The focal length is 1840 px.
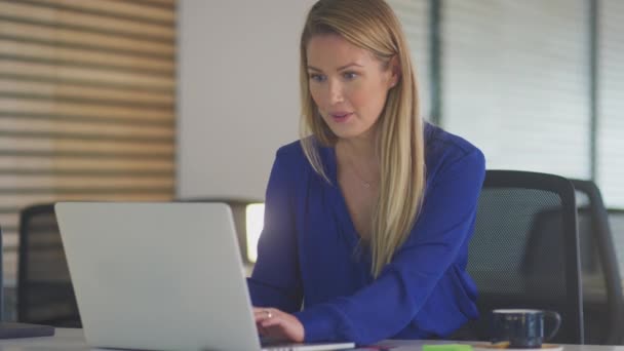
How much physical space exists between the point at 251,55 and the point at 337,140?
4.44 m

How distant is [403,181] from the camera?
346cm

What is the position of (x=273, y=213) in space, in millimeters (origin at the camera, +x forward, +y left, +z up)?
(3823, 80, -80)

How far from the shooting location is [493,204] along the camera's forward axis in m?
3.75

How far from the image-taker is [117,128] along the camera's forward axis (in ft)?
25.8

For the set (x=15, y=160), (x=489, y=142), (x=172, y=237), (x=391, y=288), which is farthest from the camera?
(x=489, y=142)

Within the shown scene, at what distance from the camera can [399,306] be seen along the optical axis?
311cm

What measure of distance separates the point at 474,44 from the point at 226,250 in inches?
287

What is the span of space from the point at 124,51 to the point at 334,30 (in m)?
4.45

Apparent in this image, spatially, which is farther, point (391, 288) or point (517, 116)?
point (517, 116)

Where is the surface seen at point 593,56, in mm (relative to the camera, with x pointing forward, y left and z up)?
(10278, -1575, 663)

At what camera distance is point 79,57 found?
7639mm

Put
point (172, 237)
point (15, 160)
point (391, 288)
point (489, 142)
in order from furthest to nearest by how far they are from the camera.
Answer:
point (489, 142), point (15, 160), point (391, 288), point (172, 237)

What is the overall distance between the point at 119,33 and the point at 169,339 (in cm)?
521

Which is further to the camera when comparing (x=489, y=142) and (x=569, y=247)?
(x=489, y=142)

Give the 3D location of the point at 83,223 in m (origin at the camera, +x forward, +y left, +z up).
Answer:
(2.79, 0.35, -0.07)

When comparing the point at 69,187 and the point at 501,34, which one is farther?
the point at 501,34

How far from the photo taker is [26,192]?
7.39 meters

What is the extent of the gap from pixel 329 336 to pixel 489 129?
22.5ft

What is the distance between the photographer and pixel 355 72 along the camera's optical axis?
3.50 m

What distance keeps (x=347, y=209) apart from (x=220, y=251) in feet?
3.77

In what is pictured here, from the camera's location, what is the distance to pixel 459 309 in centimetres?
353

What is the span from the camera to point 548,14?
10.0 meters
